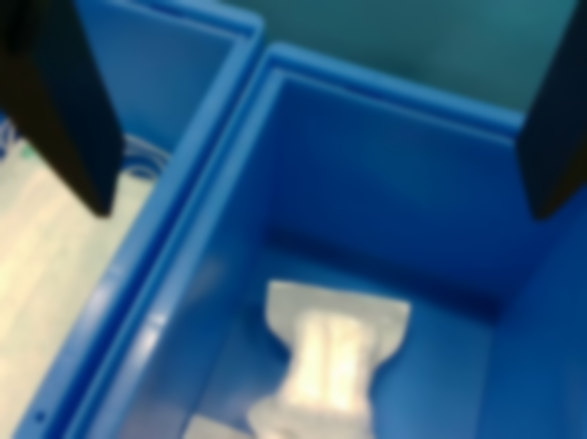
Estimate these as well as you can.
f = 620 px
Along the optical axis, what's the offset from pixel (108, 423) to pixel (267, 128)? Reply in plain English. Pixel (267, 128) is farther by 0.071 m.
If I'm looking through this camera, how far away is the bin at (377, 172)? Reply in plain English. It's 0.277 m away.
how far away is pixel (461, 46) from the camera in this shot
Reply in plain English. Pixel (461, 46) sits about 0.345 m away.
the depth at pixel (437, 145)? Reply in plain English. I'd say 0.252 m.
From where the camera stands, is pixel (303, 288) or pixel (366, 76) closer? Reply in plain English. Pixel (366, 76) is closer.
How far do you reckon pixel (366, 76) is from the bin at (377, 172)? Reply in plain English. Looks like 0.049 m.
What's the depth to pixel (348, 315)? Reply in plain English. That's 0.300 m.
